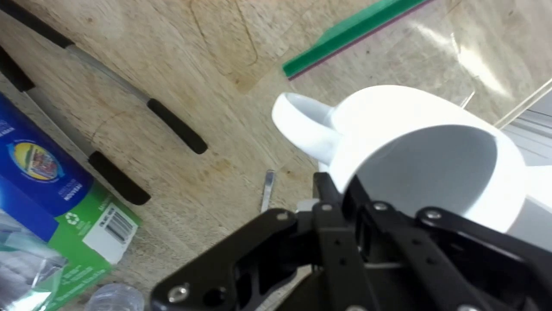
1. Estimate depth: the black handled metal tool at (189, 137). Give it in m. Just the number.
0.310
